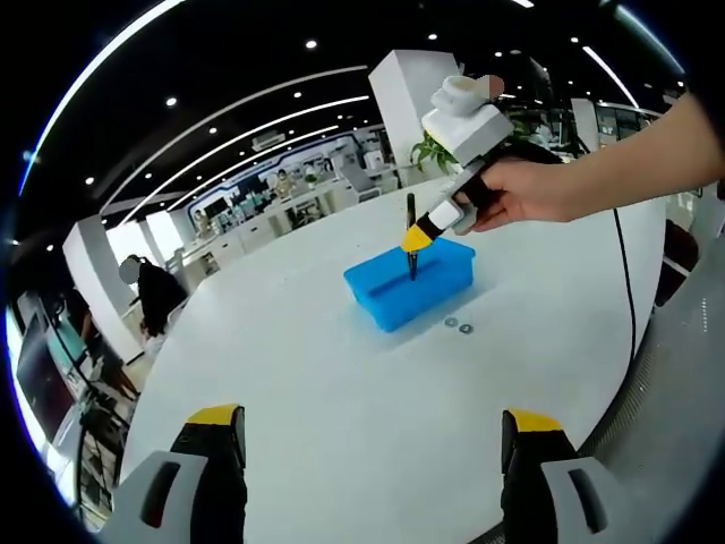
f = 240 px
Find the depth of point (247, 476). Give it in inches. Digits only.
6.8

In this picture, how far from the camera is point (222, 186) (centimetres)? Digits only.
411.4

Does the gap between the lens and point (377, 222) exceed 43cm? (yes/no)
Yes.

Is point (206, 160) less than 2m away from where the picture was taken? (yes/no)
No.

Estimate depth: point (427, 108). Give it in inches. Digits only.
84.7

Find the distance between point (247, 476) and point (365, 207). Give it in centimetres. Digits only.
98.0

